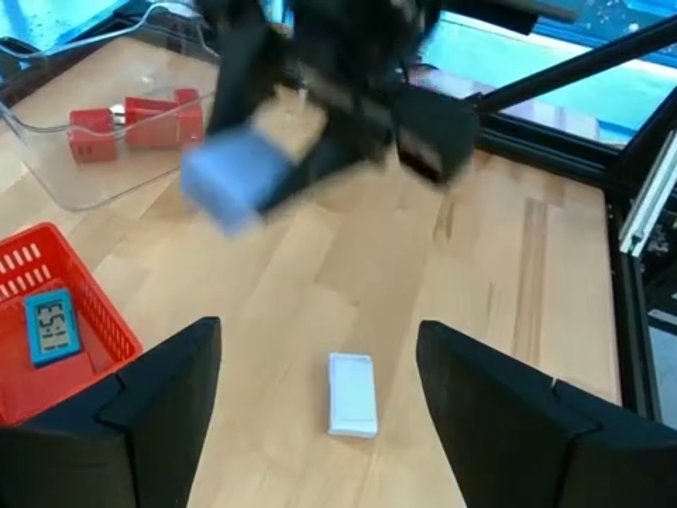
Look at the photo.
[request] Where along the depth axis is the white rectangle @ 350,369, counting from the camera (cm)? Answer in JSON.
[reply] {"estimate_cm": 36.5}
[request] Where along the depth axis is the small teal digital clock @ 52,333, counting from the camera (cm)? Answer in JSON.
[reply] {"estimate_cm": 35.7}
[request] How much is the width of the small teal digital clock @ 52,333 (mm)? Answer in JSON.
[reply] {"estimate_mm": 35}
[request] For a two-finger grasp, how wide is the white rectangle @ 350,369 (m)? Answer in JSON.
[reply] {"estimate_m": 0.034}
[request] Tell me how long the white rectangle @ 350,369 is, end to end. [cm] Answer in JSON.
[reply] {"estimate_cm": 6.3}
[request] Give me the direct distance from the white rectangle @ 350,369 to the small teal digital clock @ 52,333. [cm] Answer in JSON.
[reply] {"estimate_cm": 23.7}
